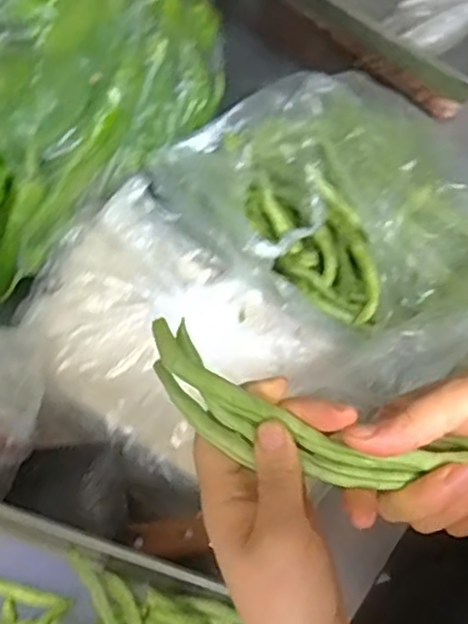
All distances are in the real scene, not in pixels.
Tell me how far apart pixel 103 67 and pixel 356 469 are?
386 millimetres

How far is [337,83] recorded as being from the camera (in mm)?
633

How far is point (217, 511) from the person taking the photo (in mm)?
319

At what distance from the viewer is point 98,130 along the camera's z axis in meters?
0.565

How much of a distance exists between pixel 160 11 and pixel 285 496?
0.453m

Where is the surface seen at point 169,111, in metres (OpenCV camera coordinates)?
(-0.058, -0.173, 0.653)

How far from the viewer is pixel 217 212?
22.98 inches

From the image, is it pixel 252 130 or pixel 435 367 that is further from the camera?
pixel 252 130

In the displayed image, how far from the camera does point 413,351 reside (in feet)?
1.585

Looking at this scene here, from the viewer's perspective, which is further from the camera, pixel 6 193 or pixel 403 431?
pixel 6 193

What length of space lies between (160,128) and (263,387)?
38.1 centimetres

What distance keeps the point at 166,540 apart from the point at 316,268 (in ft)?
0.886

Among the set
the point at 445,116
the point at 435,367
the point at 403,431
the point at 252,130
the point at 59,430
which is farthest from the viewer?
the point at 445,116

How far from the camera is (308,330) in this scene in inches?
21.93

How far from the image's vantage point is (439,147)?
2.045 ft

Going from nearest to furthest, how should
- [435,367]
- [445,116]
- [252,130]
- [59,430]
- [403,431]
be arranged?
[403,431]
[435,367]
[59,430]
[252,130]
[445,116]

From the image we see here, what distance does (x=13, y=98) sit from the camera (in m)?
0.531

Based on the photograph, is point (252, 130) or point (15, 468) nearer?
point (15, 468)

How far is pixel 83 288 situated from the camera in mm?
564

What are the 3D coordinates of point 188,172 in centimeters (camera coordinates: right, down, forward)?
(-4.0, -11.8, 63.5)

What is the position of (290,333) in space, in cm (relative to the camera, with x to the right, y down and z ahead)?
(4.5, 2.0, 55.1)

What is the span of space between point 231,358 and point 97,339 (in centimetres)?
11.3

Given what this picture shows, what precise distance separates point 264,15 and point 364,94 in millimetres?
194
